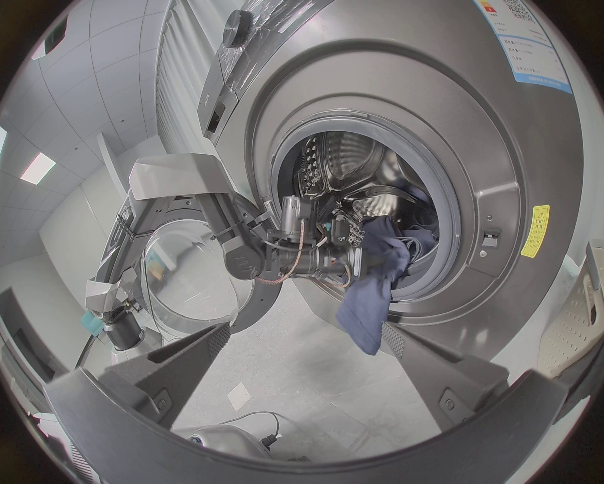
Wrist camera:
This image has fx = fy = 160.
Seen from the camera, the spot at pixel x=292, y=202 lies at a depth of 22.5 cm.
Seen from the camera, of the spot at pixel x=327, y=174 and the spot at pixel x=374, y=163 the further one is the spot at pixel x=327, y=174.
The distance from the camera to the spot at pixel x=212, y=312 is 42.3 cm.
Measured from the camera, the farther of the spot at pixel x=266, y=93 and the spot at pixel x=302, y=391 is the spot at pixel x=302, y=391.
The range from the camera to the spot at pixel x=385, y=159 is 38.2 cm.
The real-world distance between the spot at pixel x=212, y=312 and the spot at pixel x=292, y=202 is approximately 41.3 cm.
